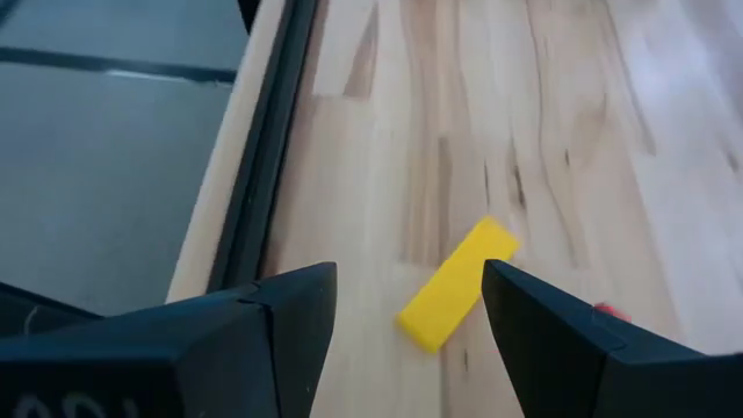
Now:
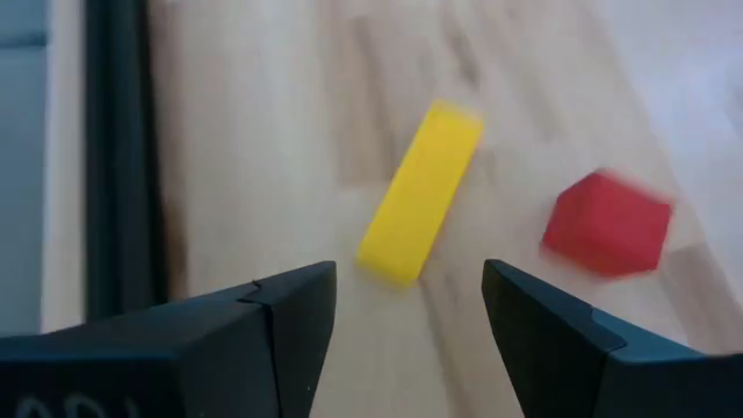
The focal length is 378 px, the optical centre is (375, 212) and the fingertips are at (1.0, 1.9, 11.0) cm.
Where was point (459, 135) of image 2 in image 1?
[499, 245]
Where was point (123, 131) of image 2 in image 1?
[261, 180]
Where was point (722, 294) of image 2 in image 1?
out of view
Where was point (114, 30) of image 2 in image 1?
[275, 109]
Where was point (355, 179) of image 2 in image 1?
[410, 260]
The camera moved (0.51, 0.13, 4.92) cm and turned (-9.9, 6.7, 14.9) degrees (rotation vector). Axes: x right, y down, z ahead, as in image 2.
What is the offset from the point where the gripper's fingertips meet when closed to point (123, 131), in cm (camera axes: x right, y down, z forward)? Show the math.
Match in image 1: (261, 180)
Lens distortion: small
Corrected for the turn = (261, 180) rotated by (9.9, -6.7, -14.9) degrees = (194, 149)
Shift in x = 194 - 123 = 71 px
Pixels from centre = 194 - 375 = -181 px
Depth = (focal length × move right - pixels from centre × move ahead) / shift = (378 × 0.51 - (-181) × 4.92) / 71 = (192.78 - (-890.52)) / 71 = 1083.3 / 71 = 15.3 cm
Right of the camera ≈ -10.4 cm
Down from the camera ≈ -3.3 cm
Offset = (right, down, depth) - fingertips = (-10.4, -3.3, 15.3) - (1.0, 1.9, 11.0) = (-11.4, -5.2, 4.3) cm
Would the fingertips close on that exact spot? no
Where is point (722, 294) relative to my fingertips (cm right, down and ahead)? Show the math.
Match in image 1: out of view, so can't triangulate
Depth ≈ 15.6 cm
Right of the camera ≈ 14.6 cm
Down from the camera ≈ 3.4 cm
Offset = (right, down, depth) - fingertips = (14.6, 3.4, 15.6) - (1.0, 1.9, 11.0) = (13.6, 1.5, 4.6) cm
Would the fingertips close on that exact spot? no
